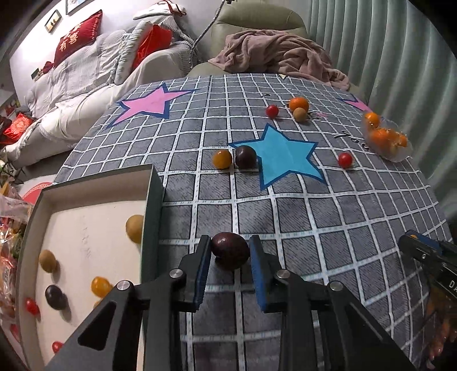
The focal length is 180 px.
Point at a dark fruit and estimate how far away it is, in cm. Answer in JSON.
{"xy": [245, 153], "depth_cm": 19.5}
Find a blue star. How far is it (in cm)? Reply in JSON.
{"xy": [281, 156], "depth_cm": 22.0}
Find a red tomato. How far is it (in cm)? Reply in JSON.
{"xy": [345, 159], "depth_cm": 20.2}
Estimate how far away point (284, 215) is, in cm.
16.7
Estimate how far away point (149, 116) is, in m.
0.30
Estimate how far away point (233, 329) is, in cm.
10.7
